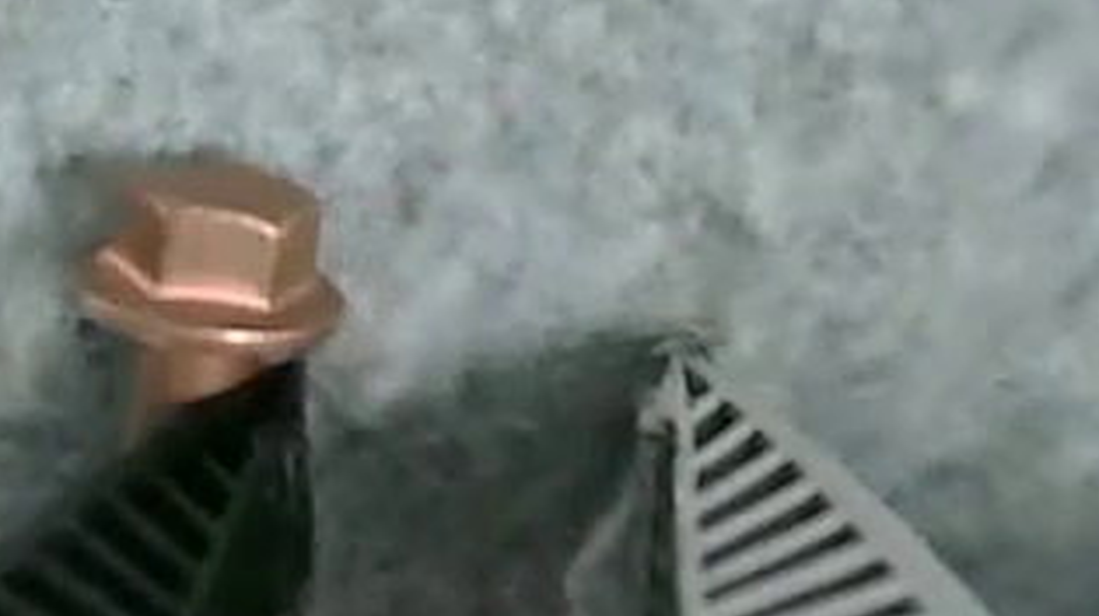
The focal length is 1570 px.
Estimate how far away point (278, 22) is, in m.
0.12
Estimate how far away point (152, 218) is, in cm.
11.2
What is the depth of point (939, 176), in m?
0.11
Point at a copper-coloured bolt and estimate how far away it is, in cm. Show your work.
Position in the image: (211, 281)
Opposite edges: (97, 320), (317, 248)
Span in pixels = √((317 − 97)² + (320 − 248)²) = 231 px
Actual span ≈ 1.7 cm
Distance = focal length × actual span / span in pixels = 1570 × 1.7 / 231 = 11.6 cm
